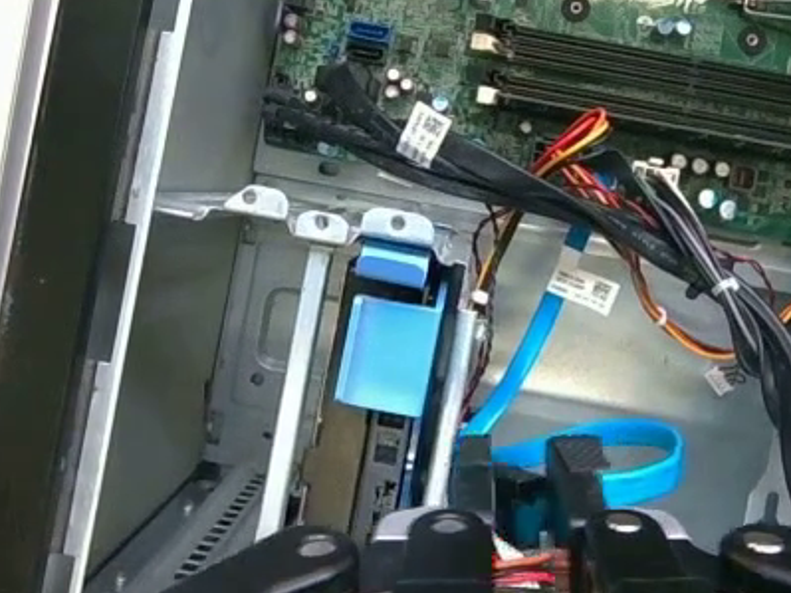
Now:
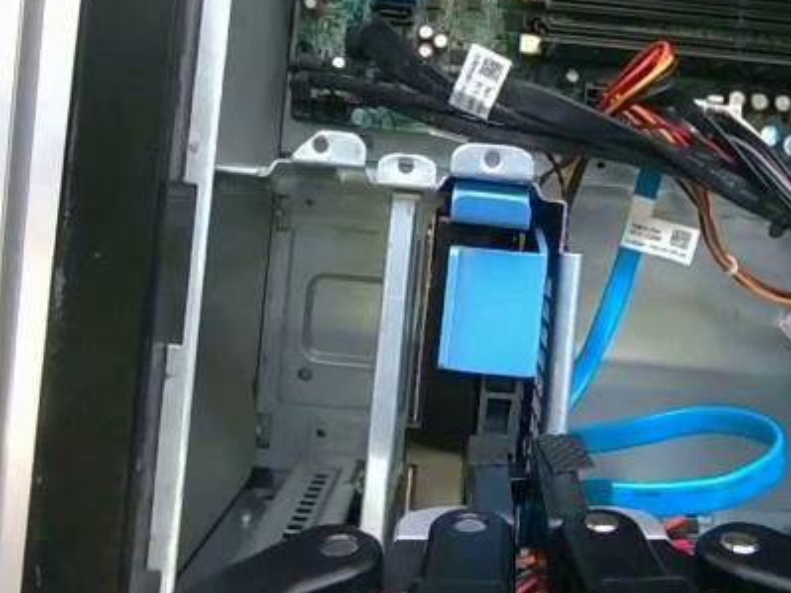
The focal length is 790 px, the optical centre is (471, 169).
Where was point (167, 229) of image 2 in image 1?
[105, 262]
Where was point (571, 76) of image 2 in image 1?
[525, 127]
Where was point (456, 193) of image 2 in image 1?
[364, 250]
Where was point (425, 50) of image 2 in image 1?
[391, 92]
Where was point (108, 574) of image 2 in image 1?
[26, 555]
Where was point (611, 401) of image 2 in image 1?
[534, 429]
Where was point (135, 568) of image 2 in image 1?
[52, 552]
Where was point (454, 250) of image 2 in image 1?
[358, 299]
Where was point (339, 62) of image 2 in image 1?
[311, 95]
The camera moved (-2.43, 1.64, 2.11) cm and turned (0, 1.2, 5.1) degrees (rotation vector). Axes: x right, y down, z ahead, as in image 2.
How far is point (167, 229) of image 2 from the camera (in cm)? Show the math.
Match in image 1: (105, 262)
Lens distortion: small
With the camera's turn undone = (105, 262) rotated by (0, -1.2, -5.1) degrees = (95, 296)
Disparity in x = 95 - 167 = -72 px
Pixels from centre = 95 - 471 = -376 px
Depth = (focal length · move right - pixels from centre · move ahead) / disparity = (790 · (-2.43) - (-376) · 2.11) / (-72) = (-1919.7 - (-793.36)) / (-72) = -1126.34 / (-72) = 15.6 cm
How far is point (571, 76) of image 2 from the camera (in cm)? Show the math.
Match in image 1: (525, 127)
Lens distortion: small
With the camera's turn undone = (525, 127) rotated by (0, -1.2, -5.1) degrees = (504, 123)
Disparity in x = 504 - 571 = -67 px
Pixels from centre = 504 - 471 = 33 px
Depth = (focal length · move right - pixels from centre · move ahead) / disparity = (790 · (-2.43) - 33 · 2.11) / (-67) = (-1919.7 - 69.63) / (-67) = -1989.33 / (-67) = 29.7 cm
